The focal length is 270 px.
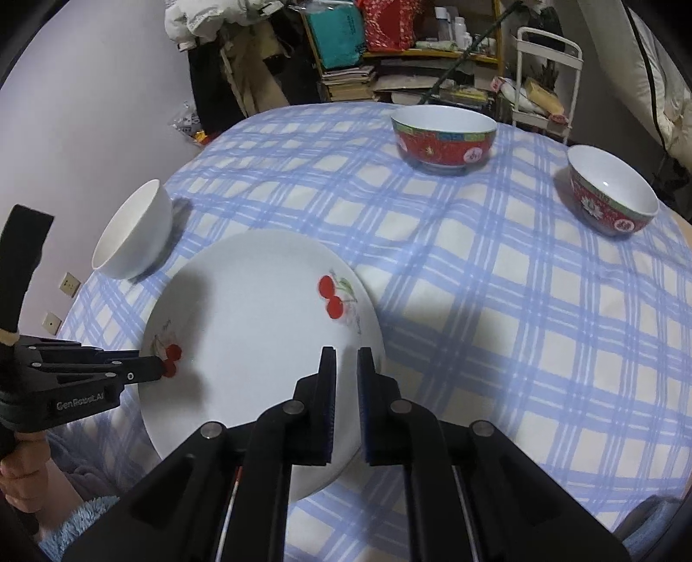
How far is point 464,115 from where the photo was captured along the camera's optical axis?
235mm

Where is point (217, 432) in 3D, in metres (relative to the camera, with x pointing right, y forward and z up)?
(-0.037, 0.063, -0.043)

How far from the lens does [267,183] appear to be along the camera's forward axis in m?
0.27

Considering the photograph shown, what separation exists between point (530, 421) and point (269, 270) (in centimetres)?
20.4

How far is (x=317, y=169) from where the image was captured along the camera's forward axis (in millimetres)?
262

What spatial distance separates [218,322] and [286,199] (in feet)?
0.44

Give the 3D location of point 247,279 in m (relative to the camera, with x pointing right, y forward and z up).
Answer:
(-0.074, 0.192, 0.006)

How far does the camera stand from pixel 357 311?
0.491ft

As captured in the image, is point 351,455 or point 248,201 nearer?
point 351,455

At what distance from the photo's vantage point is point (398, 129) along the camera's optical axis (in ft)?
0.70

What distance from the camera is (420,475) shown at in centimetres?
5.0

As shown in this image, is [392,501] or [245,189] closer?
[392,501]

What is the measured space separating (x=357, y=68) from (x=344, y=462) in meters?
1.09

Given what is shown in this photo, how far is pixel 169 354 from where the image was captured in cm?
17.8

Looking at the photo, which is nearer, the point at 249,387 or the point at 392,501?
the point at 392,501

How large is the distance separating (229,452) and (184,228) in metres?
0.29

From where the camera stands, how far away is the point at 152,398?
149 mm

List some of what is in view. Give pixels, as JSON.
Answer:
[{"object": "white wire cart", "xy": [550, 58]}]
